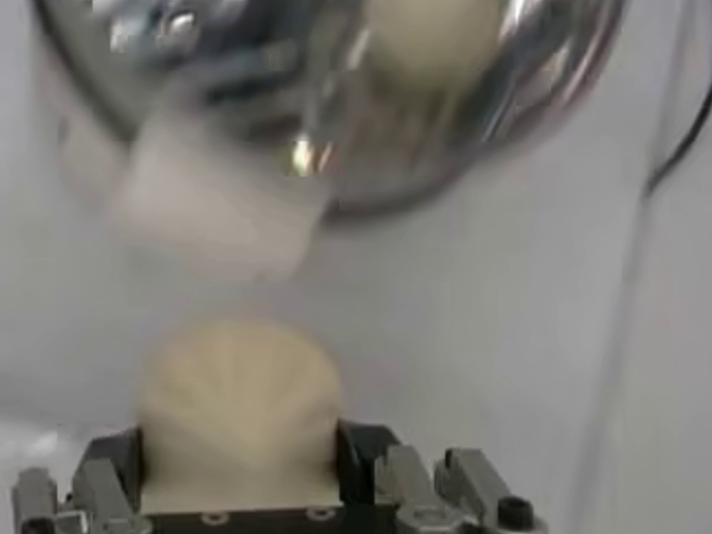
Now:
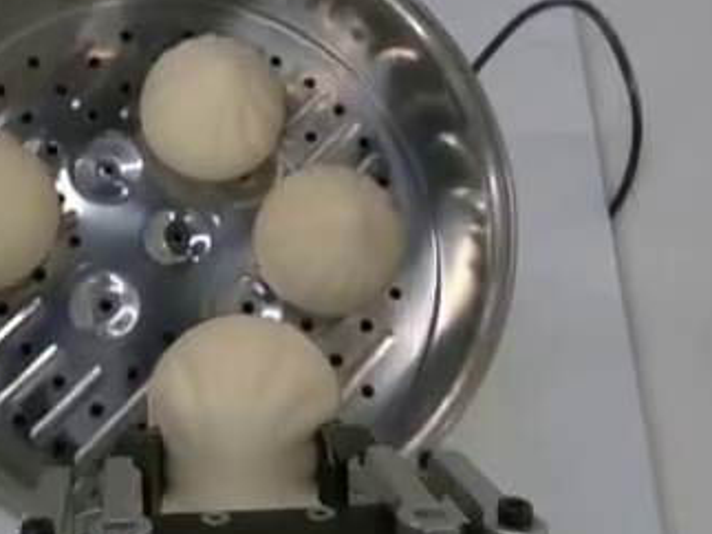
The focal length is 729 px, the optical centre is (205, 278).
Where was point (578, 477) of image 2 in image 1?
[532, 379]
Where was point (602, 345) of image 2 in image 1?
[597, 282]
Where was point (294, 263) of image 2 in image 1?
out of view
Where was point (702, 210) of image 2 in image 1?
out of view
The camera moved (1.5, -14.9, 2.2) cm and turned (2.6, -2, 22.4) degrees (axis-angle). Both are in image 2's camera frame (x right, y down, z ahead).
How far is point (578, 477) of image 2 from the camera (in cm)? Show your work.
Same point in image 1: (532, 379)
Lens distortion: small
Corrected for the turn = (532, 379) rotated by (-2.6, 2, -22.4) degrees = (584, 274)
Shift in y = 274 − 477 = -203 px
Pixels from centre = 274 − 278 = -4 px
Depth = (focal length × move down − pixels from centre × move ahead) ÷ shift = (729 × (-14.9) − (-4) × 2.2) ÷ (-203) = (-10862.1 − (-8.8)) ÷ (-203) = -10853.3 ÷ (-203) = 53.5 cm
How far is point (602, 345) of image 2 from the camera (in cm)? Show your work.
Same point in image 1: (597, 282)
Lens distortion: small
Corrected for the turn = (597, 282) rotated by (-2.6, 2, -22.4) degrees = (606, 158)
Shift in y = 158 − 345 = -187 px
Pixels from centre = 158 − 278 = -120 px
Depth = (focal length × move down − pixels from centre × move ahead) ÷ shift = (729 × (-14.9) − (-120) × 2.2) ÷ (-187) = (-10862.1 − (-264)) ÷ (-187) = -10598.1 ÷ (-187) = 56.7 cm
